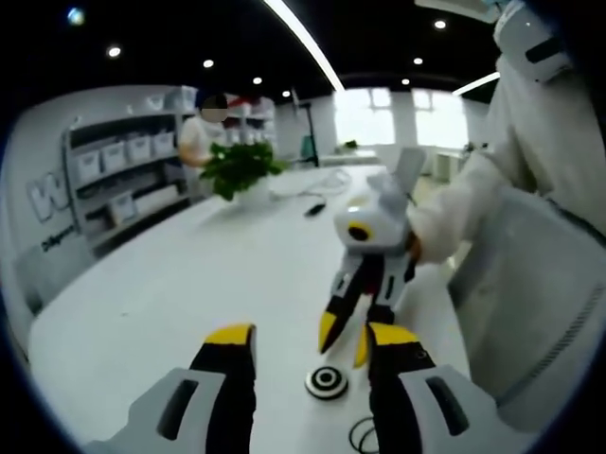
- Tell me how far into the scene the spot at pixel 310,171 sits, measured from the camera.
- around 1.70 m
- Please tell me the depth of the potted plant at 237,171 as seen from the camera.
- around 0.69 m
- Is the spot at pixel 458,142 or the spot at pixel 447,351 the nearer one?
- the spot at pixel 447,351
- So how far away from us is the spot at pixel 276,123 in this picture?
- around 4.77 m
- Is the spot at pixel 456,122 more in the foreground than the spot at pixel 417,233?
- nope
